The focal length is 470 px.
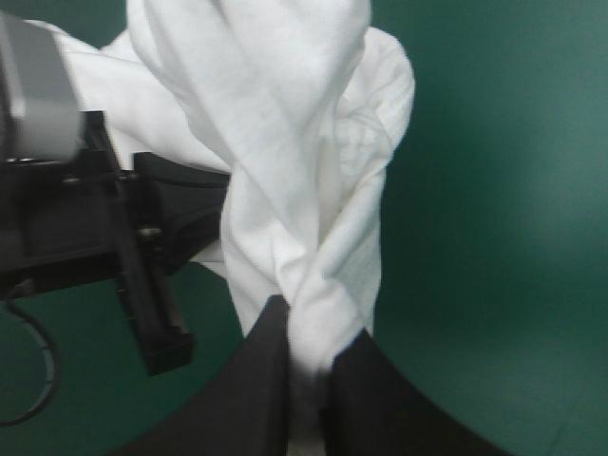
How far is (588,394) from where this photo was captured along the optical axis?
19.4 cm

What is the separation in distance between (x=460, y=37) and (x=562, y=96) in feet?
0.17

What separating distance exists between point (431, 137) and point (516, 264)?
71 mm

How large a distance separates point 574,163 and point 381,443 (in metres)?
0.17

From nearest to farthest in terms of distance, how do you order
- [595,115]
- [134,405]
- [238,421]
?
[238,421]
[595,115]
[134,405]

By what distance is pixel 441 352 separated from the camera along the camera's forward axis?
0.23 metres

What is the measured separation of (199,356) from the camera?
316mm

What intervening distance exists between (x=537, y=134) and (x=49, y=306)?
1.321ft

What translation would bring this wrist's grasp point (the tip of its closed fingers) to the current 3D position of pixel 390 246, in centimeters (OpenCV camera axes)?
(4.4, -1.1, 12.0)

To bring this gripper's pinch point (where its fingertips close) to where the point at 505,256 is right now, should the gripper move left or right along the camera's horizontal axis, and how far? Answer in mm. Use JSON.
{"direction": "right", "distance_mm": 89}

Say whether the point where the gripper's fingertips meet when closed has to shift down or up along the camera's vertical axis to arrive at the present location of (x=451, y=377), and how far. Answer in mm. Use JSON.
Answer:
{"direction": "down", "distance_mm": 49}

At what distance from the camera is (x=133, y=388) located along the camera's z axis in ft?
1.16

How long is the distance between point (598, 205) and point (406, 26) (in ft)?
0.40

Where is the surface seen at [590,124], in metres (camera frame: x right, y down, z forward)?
(0.116, -0.033, 0.191)

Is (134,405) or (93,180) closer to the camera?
(93,180)

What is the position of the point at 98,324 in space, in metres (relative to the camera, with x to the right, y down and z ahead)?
(-0.163, 0.095, 0.377)

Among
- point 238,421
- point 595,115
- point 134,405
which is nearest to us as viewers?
point 238,421

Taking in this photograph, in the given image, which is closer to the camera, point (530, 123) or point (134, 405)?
point (530, 123)

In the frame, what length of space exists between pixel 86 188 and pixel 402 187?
0.15 metres

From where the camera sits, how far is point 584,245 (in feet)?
0.64

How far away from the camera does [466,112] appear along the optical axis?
0.22 meters

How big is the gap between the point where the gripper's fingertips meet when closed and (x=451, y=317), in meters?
0.12

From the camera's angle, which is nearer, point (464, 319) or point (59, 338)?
point (464, 319)

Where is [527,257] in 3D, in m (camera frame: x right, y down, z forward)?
(0.098, 0.023, 0.206)

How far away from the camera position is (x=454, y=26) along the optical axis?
0.723 ft

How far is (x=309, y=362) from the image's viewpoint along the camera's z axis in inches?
3.52

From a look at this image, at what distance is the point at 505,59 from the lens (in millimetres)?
209
